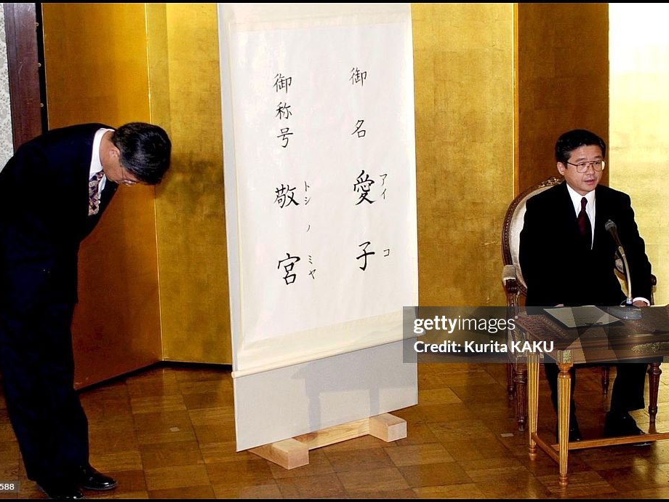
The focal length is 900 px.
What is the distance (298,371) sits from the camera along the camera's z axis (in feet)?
10.8

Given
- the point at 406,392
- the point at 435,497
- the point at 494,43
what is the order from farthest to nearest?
the point at 494,43
the point at 406,392
the point at 435,497

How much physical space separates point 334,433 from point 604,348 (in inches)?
42.9

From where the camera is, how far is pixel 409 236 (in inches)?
137

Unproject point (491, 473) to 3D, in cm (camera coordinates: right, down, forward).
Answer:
(56, 80, 323)

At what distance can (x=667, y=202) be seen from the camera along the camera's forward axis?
4516 millimetres

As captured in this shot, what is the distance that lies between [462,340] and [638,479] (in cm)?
168

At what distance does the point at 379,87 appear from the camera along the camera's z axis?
131 inches

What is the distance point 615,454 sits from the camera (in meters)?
3.39

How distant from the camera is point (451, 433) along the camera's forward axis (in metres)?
3.63

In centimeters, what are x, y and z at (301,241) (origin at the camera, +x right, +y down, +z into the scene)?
(-12, -3, 320)

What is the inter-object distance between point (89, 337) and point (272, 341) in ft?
4.30

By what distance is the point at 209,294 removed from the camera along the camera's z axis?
4.40 meters

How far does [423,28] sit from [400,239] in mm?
1401

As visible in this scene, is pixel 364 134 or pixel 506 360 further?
pixel 506 360

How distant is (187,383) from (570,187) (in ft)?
6.51

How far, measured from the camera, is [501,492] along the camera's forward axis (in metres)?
3.07

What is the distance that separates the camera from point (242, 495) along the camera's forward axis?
308 centimetres

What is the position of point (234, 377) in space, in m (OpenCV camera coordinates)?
(-0.34, 0.44, 3.10)

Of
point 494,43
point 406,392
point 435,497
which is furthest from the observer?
point 494,43

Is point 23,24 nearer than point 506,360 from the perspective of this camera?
Yes

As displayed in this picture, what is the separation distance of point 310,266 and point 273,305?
198 millimetres
